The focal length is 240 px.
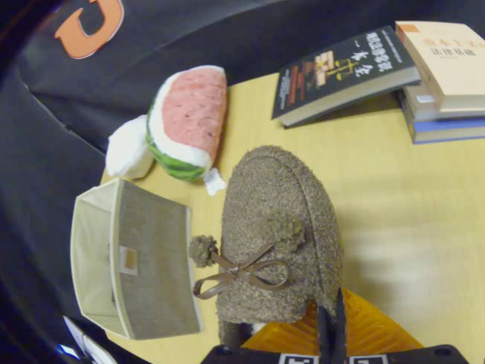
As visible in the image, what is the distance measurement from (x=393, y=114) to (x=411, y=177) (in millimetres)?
150

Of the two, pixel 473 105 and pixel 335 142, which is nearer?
pixel 473 105

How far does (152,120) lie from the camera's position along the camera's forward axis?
17.15 inches

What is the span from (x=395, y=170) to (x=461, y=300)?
23.9 cm

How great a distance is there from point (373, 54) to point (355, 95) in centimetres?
9.7

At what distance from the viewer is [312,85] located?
1.233 ft

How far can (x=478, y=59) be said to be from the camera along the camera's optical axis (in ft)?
0.58

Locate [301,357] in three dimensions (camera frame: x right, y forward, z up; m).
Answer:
(0.012, 0.059, -0.068)

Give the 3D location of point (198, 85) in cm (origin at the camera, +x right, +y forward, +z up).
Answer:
(-11.2, 47.2, 22.8)

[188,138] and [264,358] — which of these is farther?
[188,138]

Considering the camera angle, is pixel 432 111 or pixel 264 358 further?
pixel 432 111

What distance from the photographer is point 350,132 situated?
1.211ft

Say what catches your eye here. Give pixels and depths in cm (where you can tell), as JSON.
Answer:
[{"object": "beige fabric storage box", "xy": [151, 264], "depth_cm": 32.4}, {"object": "fuzzy brown shoe", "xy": [277, 228], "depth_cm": 12.1}, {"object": "dark book", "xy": [341, 72], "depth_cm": 33.7}, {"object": "paler panel", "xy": [91, 250]}, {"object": "watermelon-slice plush", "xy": [188, 120], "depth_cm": 42.3}]

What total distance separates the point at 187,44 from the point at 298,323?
2.457 feet

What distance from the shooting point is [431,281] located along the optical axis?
0.20 metres

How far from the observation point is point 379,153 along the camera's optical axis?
1.058ft

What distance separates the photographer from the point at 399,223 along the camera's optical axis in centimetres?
26.0

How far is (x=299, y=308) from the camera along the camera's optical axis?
0.325 feet
